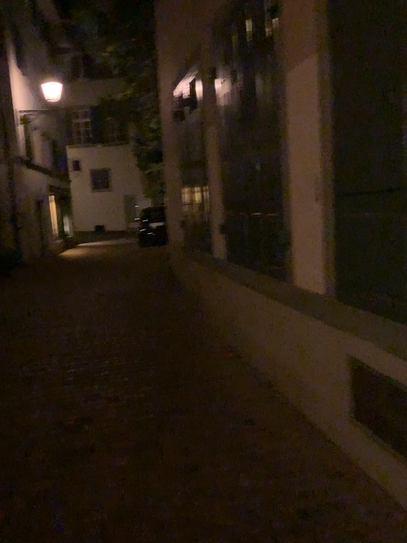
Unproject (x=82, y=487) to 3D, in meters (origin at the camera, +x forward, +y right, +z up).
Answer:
(2.41, -0.64, -1.19)

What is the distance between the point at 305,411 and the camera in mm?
2918

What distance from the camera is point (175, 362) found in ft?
13.6

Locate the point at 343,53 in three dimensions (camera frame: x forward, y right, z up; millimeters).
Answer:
(2250, 703, 1060)

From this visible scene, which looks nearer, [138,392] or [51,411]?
[51,411]

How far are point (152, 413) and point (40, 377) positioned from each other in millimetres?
1337

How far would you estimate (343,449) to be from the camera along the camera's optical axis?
8.25 ft

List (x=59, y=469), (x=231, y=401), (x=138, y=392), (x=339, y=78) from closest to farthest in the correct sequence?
(x=339, y=78) → (x=59, y=469) → (x=231, y=401) → (x=138, y=392)

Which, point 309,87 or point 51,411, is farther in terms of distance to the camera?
point 51,411

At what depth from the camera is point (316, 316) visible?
2.80 metres

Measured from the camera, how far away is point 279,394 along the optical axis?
3301mm

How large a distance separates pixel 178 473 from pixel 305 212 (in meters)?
1.71

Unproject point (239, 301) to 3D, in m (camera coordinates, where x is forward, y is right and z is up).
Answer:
(4.25, 0.35, -0.34)

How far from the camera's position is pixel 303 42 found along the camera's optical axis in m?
2.70

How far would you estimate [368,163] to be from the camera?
6.88 feet

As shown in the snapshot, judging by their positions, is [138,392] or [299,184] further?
[138,392]

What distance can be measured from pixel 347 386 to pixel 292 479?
58 cm

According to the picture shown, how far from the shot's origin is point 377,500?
2104mm

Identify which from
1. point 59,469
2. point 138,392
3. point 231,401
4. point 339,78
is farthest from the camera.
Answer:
point 138,392

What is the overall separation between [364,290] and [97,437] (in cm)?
191

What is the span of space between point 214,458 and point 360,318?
3.74 feet

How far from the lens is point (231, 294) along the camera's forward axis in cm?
439

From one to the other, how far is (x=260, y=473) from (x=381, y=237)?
137 cm
